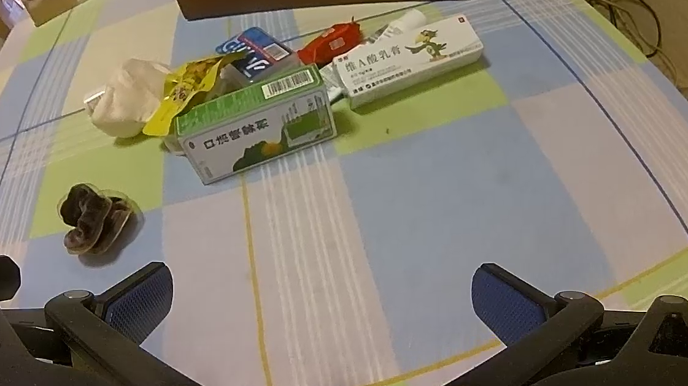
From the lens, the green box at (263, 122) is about 336 millimeters away.
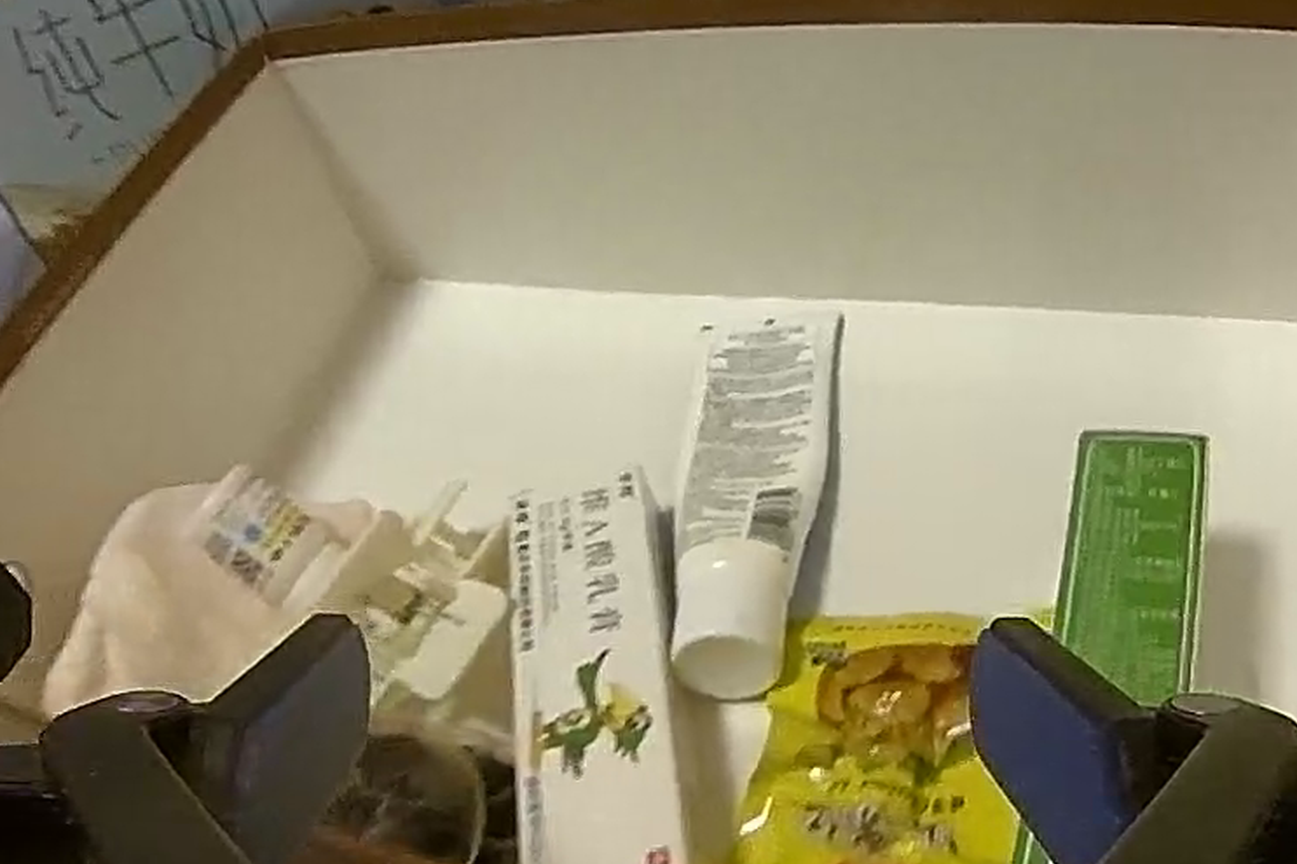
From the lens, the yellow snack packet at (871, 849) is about 271 millimeters away.
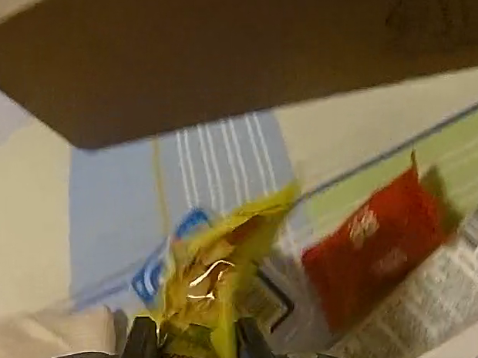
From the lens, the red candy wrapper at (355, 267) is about 211 millimeters away.
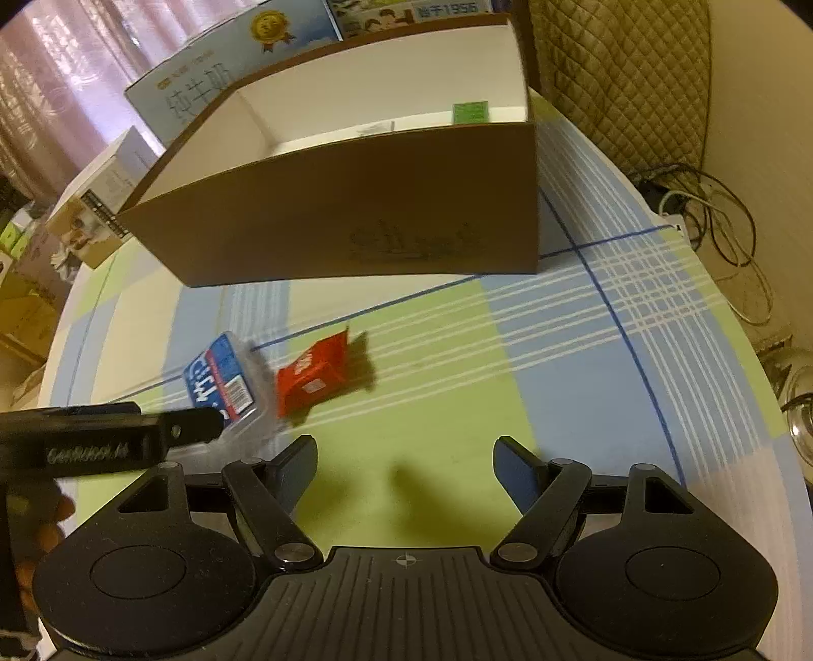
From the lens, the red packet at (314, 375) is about 226 millimeters away.
